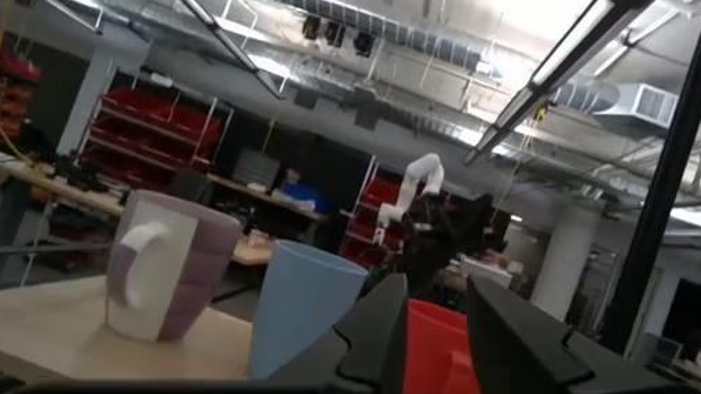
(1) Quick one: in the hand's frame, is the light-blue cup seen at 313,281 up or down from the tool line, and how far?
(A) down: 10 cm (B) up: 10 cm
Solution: A
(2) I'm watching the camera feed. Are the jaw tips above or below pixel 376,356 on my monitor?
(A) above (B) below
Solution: A
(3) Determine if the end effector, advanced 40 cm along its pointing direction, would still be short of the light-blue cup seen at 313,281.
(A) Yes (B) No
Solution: B
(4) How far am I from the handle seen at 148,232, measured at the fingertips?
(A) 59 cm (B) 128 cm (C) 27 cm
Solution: C
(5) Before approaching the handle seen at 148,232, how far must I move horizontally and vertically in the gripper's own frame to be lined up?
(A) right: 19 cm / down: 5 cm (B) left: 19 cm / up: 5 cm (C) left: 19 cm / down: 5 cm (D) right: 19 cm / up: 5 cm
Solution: C
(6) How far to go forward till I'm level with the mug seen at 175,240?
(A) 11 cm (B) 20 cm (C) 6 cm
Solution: B
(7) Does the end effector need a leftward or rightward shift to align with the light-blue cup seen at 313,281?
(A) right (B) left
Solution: B
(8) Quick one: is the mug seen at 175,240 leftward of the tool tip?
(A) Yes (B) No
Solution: A
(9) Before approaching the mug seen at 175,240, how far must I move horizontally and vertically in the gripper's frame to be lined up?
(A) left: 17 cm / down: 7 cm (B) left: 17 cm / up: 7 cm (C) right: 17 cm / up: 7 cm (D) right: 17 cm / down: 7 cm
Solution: A
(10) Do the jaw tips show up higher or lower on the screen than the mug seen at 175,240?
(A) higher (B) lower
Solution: B
